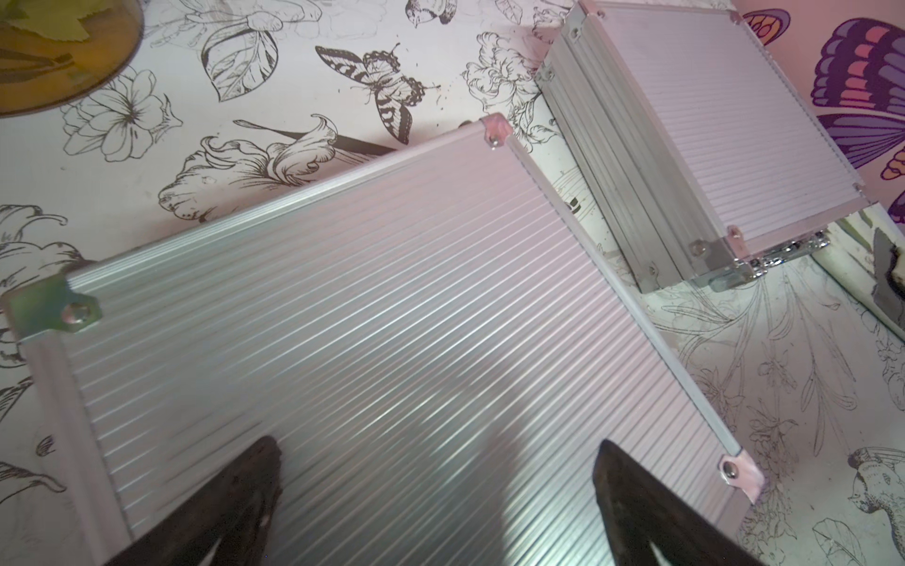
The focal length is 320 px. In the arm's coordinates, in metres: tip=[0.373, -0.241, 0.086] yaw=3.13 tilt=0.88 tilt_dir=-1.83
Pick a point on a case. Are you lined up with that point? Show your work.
Case: at (400, 319)
Going straight down, the gripper lands at: (425, 451)
Error right in the image ≈ -0.009 m
Error up in the image ≈ 0.043 m
Image right, in the arm's axes = (cos(yaw), sin(yaw)) = (cos(3.13), sin(3.13)) = (-1.000, 0.012)
Image up, in the arm's axes = (-sin(yaw), cos(yaw)) = (-0.012, -1.000)
Move = error right * image right + error up * image up = -0.009 * (-1.000, 0.012) + 0.043 * (-0.012, -1.000) = (0.008, -0.043) m
Goal = tip + move = (0.373, -0.241) + (0.008, -0.043) = (0.381, -0.284) m
Distance to move = sqrt(0.008^2 + (-0.043)^2) = 0.044 m
Lined up (within 0.02 m)? 0.044 >= 0.02, so no
